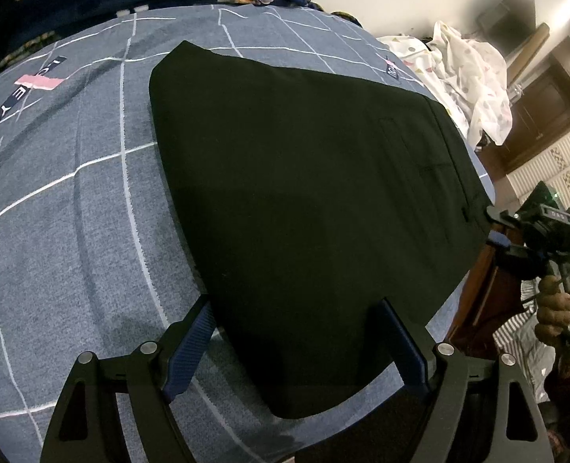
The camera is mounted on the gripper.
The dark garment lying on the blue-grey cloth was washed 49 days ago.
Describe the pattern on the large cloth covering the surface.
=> It has thin white lines crossing on a blue-grey background.
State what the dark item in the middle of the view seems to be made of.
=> It seems to be made of soft fabric.
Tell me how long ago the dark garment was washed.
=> The dark garment was washed 49 days ago.
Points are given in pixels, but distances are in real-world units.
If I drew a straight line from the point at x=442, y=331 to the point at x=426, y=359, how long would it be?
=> Around 12.8 cm, point to point.
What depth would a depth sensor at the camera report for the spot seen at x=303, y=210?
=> About 13.4 cm.
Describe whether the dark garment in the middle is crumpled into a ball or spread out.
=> The dark garment is spread out mostly flat.
